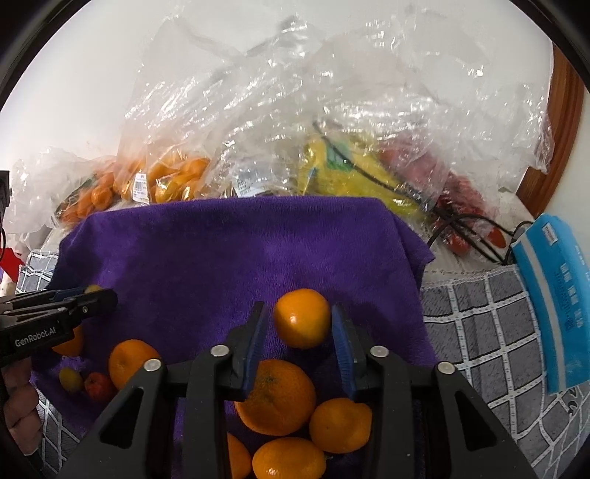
- So if the mandarin at (302, 317) were to go to where the plastic bags at (295, 122) is, what's that move in the camera's left/right, up/down and forward/back? Report lengths in centimetres. Positive means right and down and forward.
= (-0.5, -15.5, 9.0)
- Does the mandarin measure more than 1.5 cm in width? Yes or no?
= Yes.
